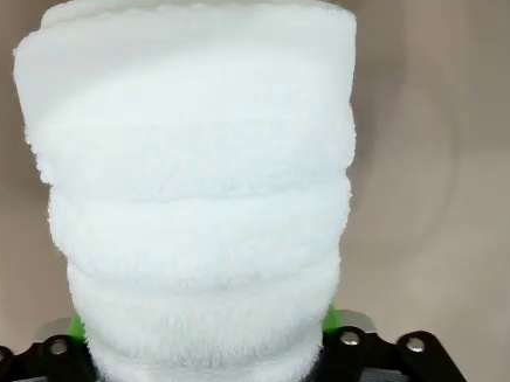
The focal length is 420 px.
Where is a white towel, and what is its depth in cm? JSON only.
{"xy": [186, 106], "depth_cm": 7.6}
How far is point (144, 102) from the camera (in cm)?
7.6
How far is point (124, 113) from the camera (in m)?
0.08
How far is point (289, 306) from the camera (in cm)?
8.8
